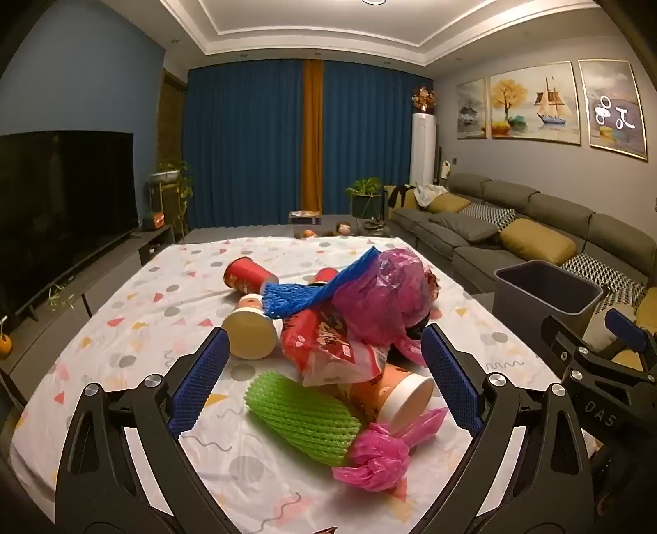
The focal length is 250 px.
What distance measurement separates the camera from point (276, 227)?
321.8 cm

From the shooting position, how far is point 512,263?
1.307m

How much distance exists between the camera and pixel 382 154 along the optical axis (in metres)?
3.230

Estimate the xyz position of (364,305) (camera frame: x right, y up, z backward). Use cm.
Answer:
(4.3, -4.8, -27.2)

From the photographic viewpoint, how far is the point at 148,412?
0.049 meters

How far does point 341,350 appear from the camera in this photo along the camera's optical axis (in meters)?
0.208

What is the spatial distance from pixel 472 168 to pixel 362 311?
10.009 feet

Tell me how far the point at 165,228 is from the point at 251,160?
1622 mm

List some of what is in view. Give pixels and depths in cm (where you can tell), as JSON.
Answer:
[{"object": "TV", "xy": [62, 206]}, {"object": "crumpled magenta bag", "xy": [386, 300], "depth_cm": 26.1}, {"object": "knotted pink bag", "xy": [378, 456], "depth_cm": 14.6}, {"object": "patterned tablecloth", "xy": [136, 312], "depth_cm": 36.2}, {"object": "red snack wrapper", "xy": [325, 349], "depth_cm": 20.3}]

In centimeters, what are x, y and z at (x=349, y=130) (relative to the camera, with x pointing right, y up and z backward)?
(32.1, 178.4, -304.9)

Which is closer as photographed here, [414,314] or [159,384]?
[159,384]

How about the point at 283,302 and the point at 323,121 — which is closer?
the point at 283,302

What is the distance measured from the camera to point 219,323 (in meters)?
0.364

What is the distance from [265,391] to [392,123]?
368.0 cm

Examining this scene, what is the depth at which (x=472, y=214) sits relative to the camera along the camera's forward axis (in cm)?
197.4

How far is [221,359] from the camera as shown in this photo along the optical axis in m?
0.097

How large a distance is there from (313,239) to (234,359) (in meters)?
0.515

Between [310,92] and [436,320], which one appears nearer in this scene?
[436,320]
